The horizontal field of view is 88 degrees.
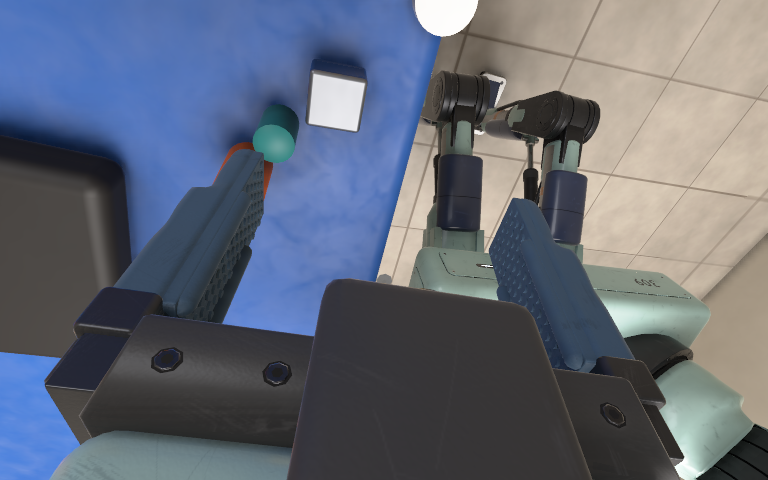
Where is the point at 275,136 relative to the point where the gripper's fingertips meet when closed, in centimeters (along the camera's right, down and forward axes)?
(-7.3, -5.5, 10.5)

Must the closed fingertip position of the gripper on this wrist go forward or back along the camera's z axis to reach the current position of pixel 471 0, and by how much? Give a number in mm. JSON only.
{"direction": "forward", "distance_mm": 90}

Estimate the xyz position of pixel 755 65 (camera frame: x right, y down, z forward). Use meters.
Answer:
(1.017, -0.478, 1.084)

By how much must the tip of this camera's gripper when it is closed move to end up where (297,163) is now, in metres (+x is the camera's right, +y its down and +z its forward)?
(-0.071, -0.048, 0.164)

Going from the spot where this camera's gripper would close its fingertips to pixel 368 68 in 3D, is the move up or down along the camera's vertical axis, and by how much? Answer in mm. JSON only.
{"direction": "up", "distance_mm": 108}

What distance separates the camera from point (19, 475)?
0.60 m

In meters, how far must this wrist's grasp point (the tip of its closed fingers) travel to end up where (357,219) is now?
0.20

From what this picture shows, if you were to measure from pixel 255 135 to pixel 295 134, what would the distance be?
28mm

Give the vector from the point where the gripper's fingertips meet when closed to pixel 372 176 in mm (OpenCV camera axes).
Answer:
(-10, -40, 177)

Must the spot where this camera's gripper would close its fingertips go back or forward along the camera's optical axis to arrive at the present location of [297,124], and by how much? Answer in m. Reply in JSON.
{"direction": "forward", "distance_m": 0.134}

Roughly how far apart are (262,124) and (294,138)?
0.073ft

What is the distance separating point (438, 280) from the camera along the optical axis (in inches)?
17.22

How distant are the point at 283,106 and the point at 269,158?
4.5cm

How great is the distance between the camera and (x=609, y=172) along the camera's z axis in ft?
4.13

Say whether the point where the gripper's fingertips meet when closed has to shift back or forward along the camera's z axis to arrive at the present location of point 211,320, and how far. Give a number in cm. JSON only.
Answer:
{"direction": "back", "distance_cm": 4.7}

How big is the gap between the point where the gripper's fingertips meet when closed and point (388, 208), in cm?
20.1

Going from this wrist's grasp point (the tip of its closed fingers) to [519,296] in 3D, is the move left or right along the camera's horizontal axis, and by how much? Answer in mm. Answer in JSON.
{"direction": "right", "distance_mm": 45}

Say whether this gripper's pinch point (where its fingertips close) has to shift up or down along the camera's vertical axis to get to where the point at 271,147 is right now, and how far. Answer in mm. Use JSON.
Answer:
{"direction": "up", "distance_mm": 48}

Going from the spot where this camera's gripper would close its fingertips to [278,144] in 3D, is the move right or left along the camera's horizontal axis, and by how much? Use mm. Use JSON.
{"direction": "left", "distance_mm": 71}

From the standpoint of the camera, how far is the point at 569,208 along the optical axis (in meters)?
0.65
